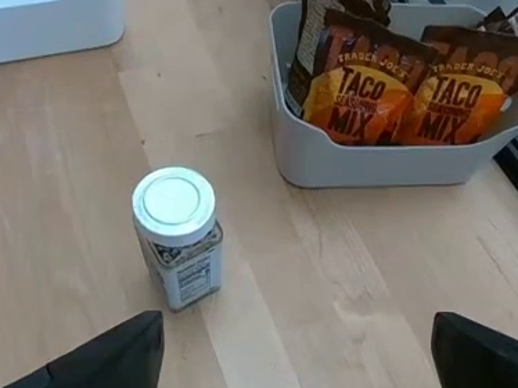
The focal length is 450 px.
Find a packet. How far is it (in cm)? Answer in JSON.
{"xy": [371, 63], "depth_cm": 31.4}
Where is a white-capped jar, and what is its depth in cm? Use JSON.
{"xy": [175, 198], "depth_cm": 24.0}
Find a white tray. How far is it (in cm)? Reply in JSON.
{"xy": [319, 164], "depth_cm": 34.5}
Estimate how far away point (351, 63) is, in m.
0.32
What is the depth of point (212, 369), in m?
0.31
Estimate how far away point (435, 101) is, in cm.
34.2
